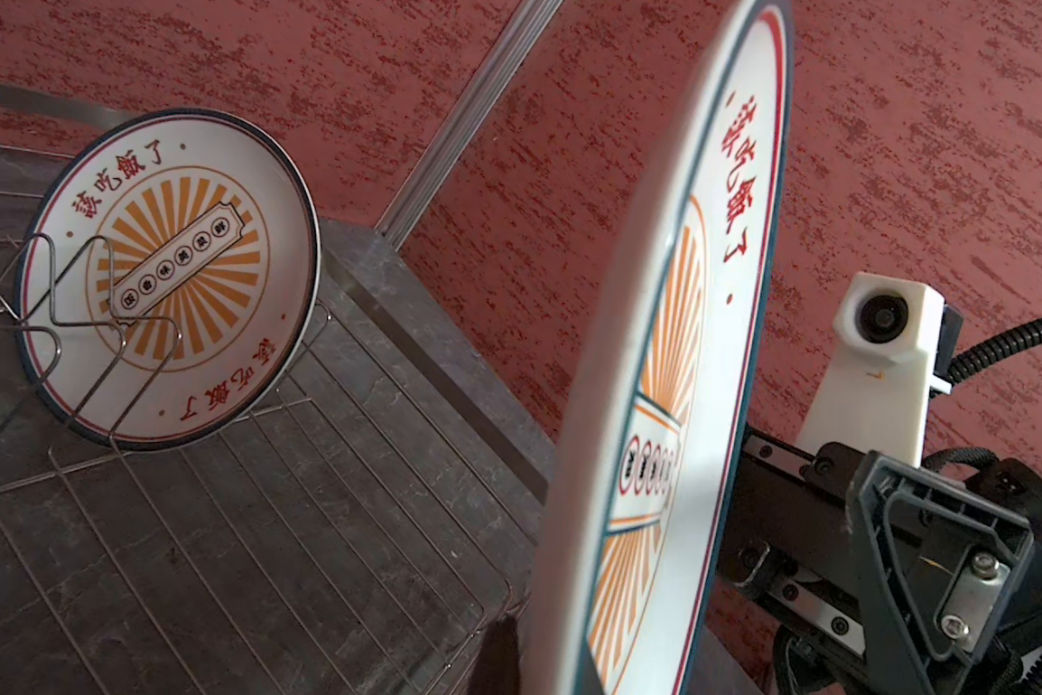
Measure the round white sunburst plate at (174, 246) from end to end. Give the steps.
Actual span: about 17.9 cm
Opposite edges: (131, 448), (206, 110)
Span in the image = sqrt((206 - 131)^2 + (448 - 110)^2) = 346 px
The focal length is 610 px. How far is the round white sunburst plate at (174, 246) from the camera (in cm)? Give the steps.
Distance from the camera = focal length * actual span / span in the image = 610 * 17.9 / 346 = 31.6 cm
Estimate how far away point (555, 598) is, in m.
0.067
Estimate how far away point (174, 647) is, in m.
0.292
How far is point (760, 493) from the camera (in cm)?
25.7
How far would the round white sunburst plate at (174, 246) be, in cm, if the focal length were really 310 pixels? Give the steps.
Distance from the camera = focal length * actual span / span in the image = 310 * 17.9 / 346 = 16.0 cm
